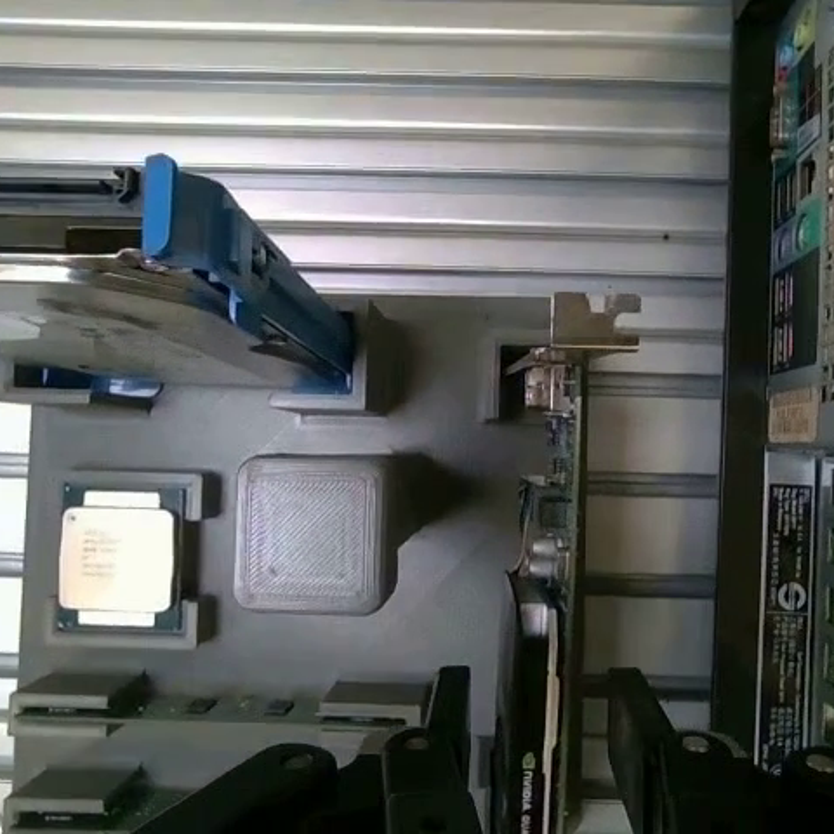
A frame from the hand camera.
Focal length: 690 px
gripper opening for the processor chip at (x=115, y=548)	4 centimeters
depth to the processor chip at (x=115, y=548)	25 centimeters
